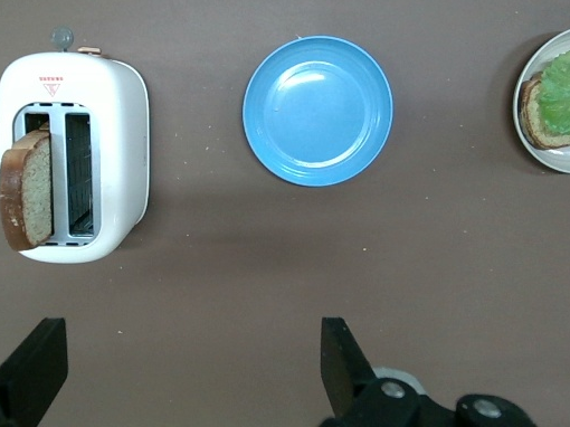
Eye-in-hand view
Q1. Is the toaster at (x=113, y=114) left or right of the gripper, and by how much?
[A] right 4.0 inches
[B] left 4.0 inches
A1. [B] left 4.0 inches

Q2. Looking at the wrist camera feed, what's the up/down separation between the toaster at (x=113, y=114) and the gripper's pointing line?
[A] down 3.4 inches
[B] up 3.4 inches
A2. [B] up 3.4 inches

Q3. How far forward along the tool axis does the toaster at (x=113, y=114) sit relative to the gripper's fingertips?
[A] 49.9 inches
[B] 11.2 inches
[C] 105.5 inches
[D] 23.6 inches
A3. [B] 11.2 inches

